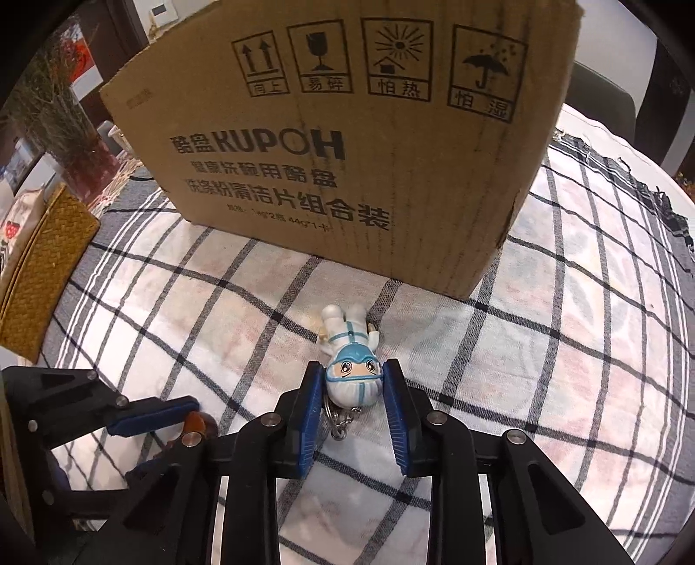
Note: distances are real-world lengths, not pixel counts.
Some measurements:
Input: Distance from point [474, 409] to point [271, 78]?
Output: 16.5 cm.
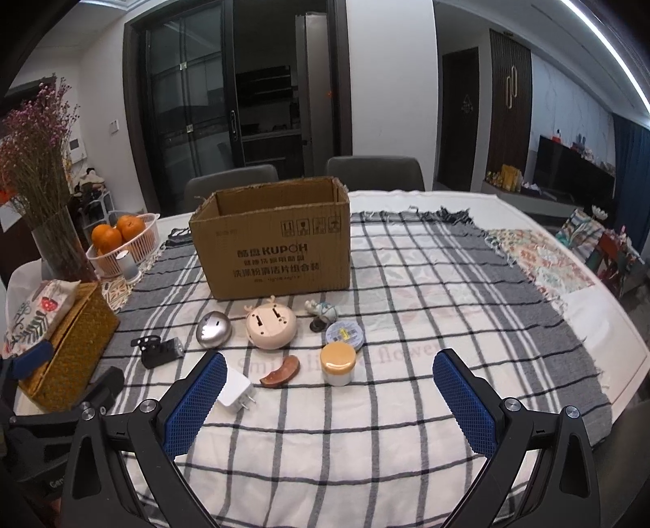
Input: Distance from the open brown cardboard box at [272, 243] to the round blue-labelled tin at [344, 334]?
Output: 15.8 cm.
